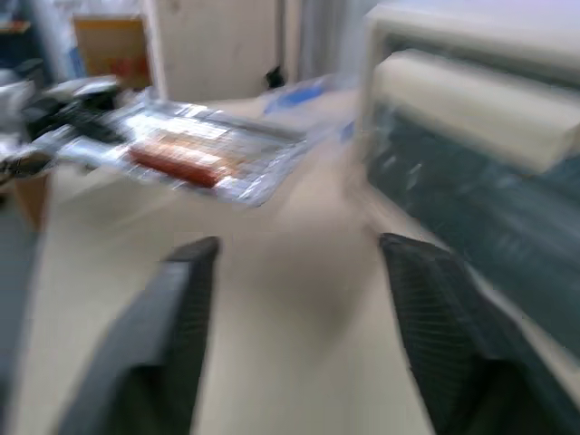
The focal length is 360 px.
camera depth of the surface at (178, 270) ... 74 mm.
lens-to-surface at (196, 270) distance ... 77 mm.
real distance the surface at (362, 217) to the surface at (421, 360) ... 324 mm.
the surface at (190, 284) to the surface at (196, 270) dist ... 5 mm.
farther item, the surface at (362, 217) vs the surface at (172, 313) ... The surface at (362, 217).
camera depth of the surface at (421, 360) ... 75 mm.
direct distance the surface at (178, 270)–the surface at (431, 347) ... 53 mm.
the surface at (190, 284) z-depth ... 72 mm.
